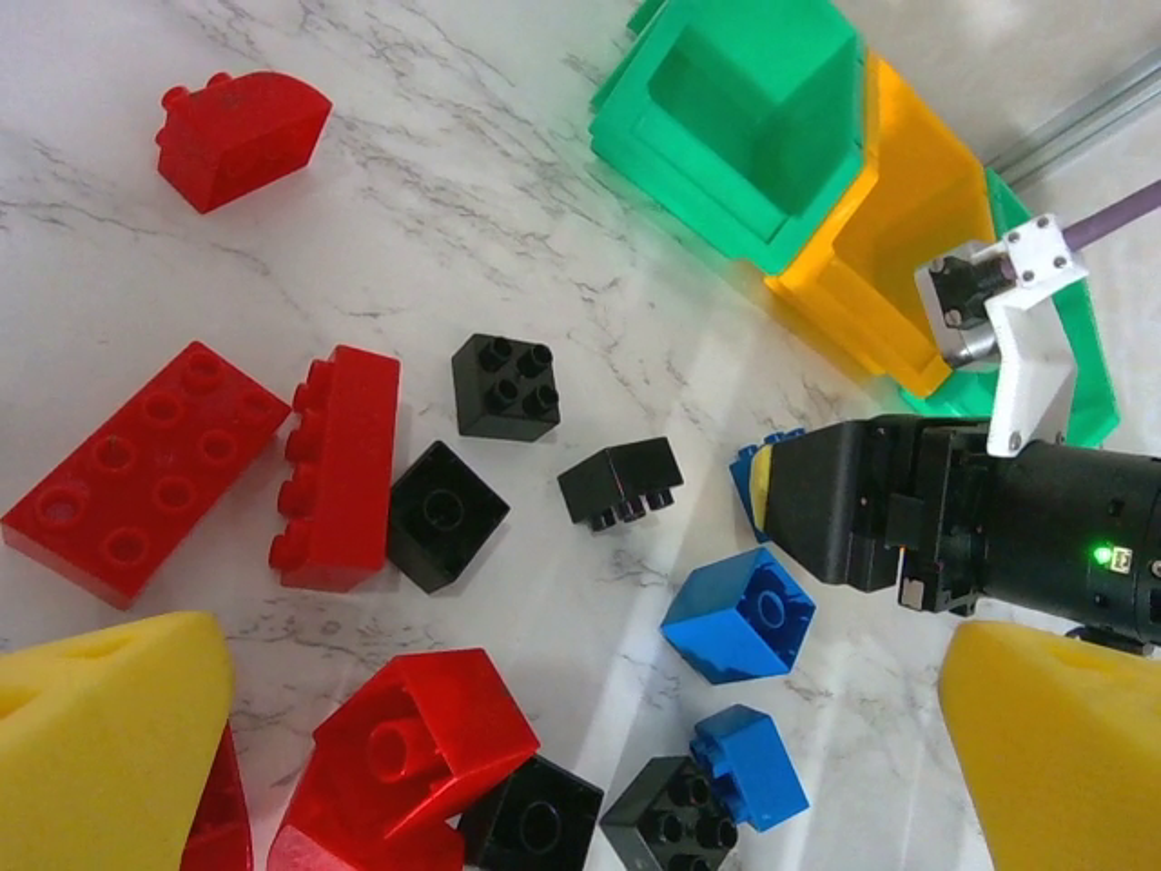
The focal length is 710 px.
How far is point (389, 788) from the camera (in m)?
0.164
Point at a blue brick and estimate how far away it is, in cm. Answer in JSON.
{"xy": [739, 617], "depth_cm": 23.6}
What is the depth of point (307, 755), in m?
0.186
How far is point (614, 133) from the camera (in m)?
0.323
